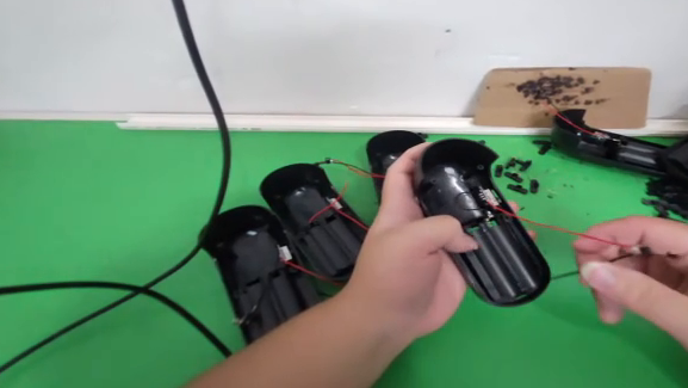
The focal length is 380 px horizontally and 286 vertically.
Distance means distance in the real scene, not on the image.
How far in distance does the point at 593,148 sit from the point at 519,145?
3.01 inches

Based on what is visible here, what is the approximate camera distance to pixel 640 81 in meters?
0.339

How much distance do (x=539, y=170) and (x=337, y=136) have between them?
0.237m

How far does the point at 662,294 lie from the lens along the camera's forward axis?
0.579 ft

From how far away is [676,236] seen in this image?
18.0 centimetres

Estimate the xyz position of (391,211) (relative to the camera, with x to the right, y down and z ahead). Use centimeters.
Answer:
(3.1, 1.4, 25.2)

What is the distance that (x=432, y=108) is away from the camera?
0.438 meters

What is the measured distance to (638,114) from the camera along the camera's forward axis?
36.7 cm

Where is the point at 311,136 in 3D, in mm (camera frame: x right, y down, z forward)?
(-40, -94, 476)

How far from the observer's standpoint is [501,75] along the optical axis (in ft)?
1.195

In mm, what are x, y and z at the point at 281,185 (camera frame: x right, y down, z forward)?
(-56, -13, 379)

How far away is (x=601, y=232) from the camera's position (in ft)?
0.664

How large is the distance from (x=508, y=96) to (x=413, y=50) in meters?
0.125

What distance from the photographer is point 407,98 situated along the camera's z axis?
16.84 inches

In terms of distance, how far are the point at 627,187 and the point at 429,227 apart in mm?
267

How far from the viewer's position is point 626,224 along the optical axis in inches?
7.69
